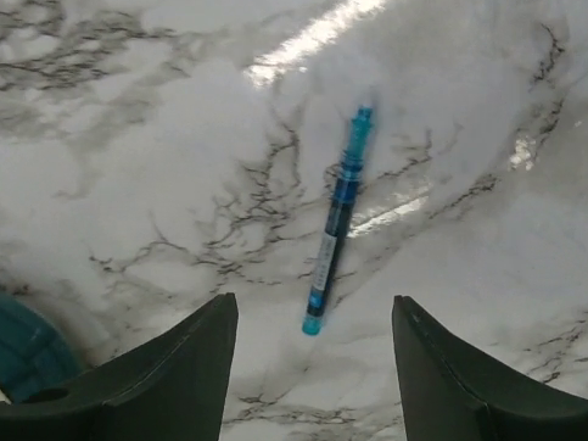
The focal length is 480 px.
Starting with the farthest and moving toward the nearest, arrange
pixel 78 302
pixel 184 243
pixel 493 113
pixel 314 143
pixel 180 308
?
1. pixel 78 302
2. pixel 180 308
3. pixel 184 243
4. pixel 314 143
5. pixel 493 113

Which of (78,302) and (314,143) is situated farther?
(78,302)

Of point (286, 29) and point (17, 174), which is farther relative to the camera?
point (17, 174)

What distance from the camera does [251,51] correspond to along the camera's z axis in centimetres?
19.4

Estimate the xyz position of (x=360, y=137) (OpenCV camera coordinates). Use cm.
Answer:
(2.6, -3.3, 18.8)

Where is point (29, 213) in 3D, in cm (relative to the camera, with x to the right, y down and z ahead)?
(-14.7, -0.3, 27.8)

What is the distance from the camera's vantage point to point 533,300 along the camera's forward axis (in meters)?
0.196

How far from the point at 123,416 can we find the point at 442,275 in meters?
0.163

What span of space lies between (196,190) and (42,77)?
0.088 meters

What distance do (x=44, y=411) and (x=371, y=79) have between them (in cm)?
15.6

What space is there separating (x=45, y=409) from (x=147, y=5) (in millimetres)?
179

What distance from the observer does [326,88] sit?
190 mm

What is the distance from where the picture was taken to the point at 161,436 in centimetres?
8.7

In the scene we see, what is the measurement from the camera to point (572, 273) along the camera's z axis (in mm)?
186

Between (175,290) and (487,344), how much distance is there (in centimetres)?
16.4

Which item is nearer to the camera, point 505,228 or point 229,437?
point 505,228

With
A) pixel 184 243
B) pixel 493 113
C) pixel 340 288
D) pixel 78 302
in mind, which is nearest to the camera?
pixel 493 113

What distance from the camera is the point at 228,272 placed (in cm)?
24.7

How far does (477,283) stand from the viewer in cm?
20.2

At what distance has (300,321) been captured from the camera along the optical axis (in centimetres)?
24.5

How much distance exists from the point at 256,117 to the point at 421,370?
0.137m

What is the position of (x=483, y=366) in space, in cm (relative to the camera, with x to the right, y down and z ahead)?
(3.5, 2.7, 8.5)

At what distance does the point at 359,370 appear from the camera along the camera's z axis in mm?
247
